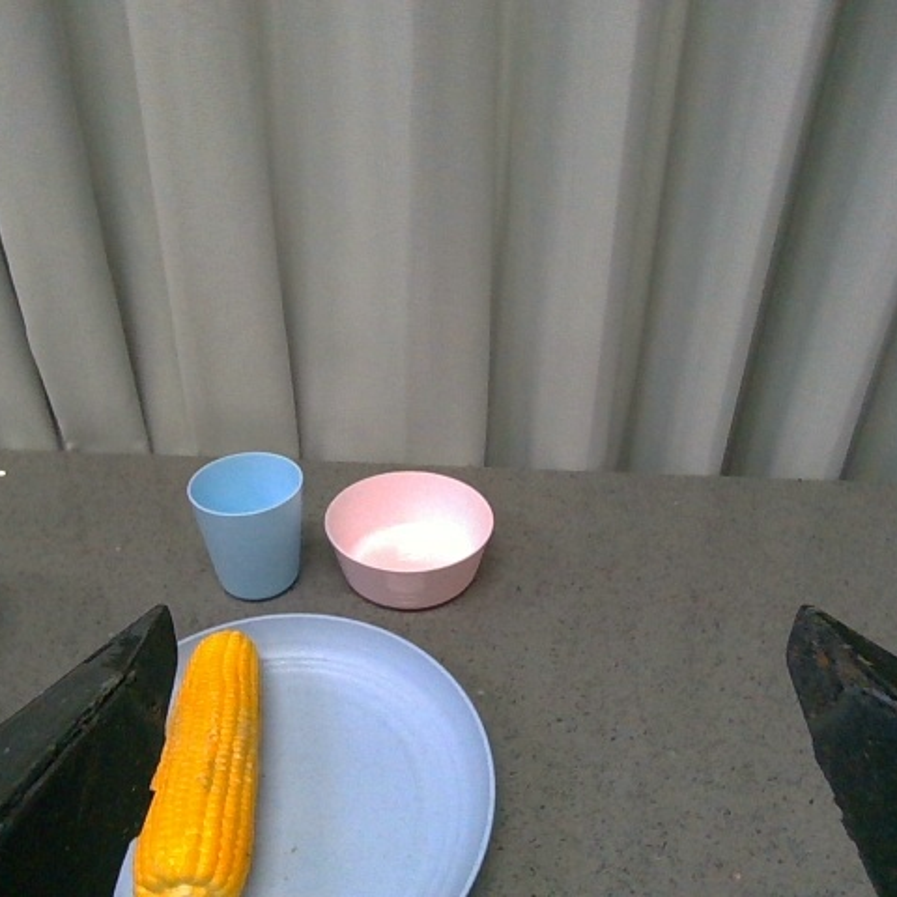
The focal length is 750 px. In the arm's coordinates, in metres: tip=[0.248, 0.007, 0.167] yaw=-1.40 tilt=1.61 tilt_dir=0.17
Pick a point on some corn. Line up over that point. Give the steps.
Corn: pixel (195, 836)
Going straight down, the gripper lands: below the picture
Error right in the picture ≈ -0.105 m
Error up in the picture ≈ 0.129 m
Picture right, in the arm's axes = (cos(yaw), sin(yaw)) = (cos(-1.40), sin(-1.40)) = (0.170, -0.985)
Picture up, in the arm's axes = (-sin(yaw), cos(yaw)) = (0.985, 0.170)
Move = error right × picture right + error up × picture up = -0.105 × (0.170, -0.985) + 0.129 × (0.985, 0.170) = (0.109, 0.125) m
Target = tip + move = (0.248, 0.007) + (0.109, 0.125) = (0.357, 0.132) m
Distance to move = √(0.109² + 0.125²) = 0.166 m
Lined up before the move (within 0.02 m)? 0.166 ≥ 0.02, so no
